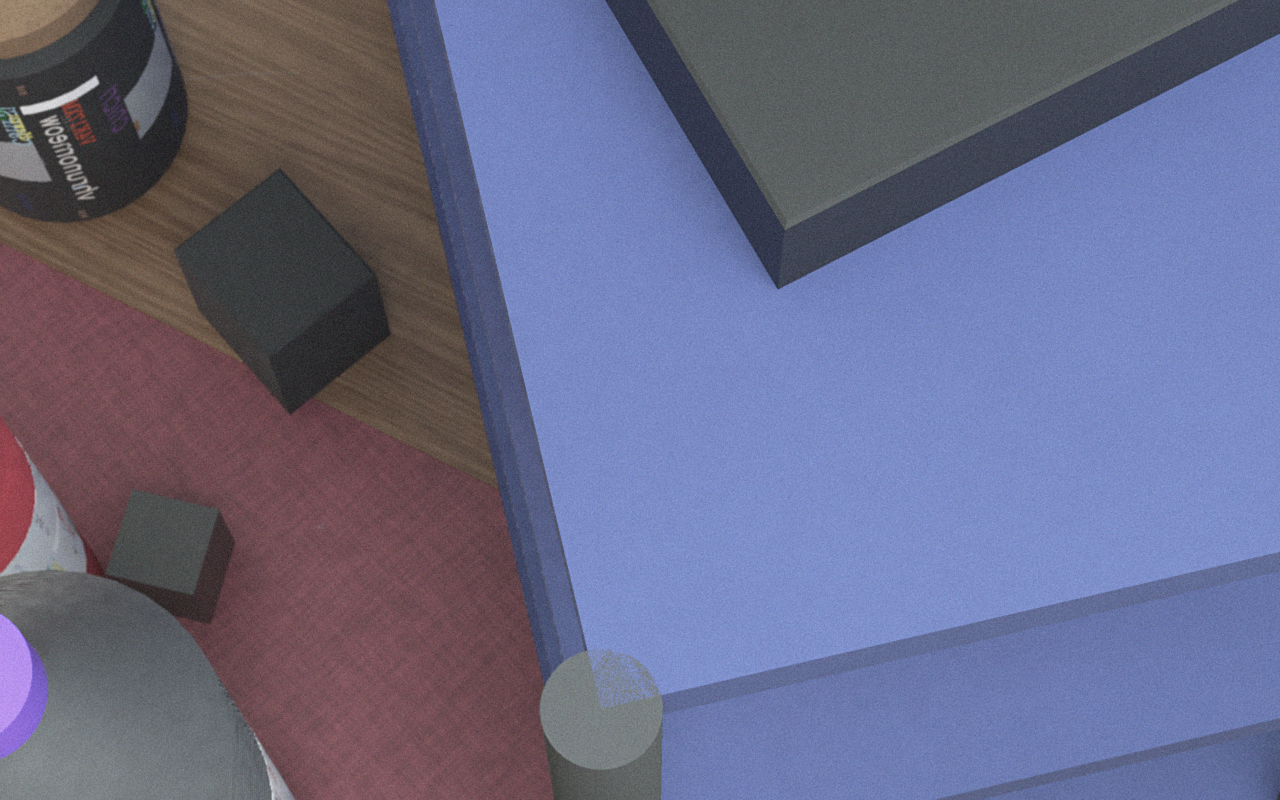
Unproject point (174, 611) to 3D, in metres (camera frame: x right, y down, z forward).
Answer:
(-0.146, 0.066, 0.891)

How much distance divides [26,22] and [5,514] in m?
0.148

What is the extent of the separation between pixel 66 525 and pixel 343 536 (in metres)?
0.102

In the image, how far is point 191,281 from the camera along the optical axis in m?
0.893

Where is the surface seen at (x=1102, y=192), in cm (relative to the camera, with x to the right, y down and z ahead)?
(7.3, -3.3, 44.5)

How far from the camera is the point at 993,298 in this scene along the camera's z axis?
1.442 feet

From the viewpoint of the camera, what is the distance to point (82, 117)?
86.8 cm

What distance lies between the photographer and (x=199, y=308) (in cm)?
92.3

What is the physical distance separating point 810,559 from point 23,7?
461mm

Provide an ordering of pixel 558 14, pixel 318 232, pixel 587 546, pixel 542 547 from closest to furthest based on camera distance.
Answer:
pixel 587 546
pixel 558 14
pixel 542 547
pixel 318 232

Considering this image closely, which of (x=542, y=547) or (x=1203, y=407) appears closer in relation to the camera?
(x=1203, y=407)

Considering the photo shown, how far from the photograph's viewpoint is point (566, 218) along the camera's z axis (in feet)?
1.457

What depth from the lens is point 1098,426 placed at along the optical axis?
433 mm

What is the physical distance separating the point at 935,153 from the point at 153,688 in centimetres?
27.7

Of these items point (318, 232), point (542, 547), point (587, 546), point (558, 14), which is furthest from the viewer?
point (318, 232)

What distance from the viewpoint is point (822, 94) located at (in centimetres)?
42.2

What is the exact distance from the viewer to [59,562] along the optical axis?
82.5 centimetres

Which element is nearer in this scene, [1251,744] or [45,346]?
[1251,744]

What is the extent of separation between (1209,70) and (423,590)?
0.489 m

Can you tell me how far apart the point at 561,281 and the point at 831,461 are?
51mm

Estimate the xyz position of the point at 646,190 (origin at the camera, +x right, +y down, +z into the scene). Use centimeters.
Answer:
(0.1, -3.3, 44.6)

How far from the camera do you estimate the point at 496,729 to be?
88.6 centimetres

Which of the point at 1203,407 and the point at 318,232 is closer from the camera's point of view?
the point at 1203,407
